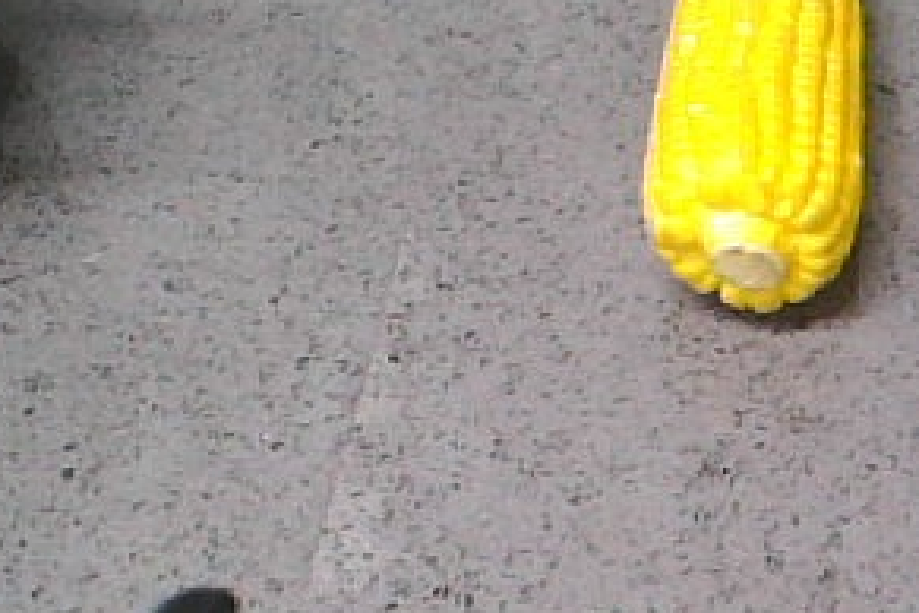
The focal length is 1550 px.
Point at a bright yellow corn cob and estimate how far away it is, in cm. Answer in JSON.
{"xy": [759, 127], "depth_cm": 35.2}
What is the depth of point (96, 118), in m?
0.438
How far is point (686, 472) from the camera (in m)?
0.342
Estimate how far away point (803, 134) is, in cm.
35.3
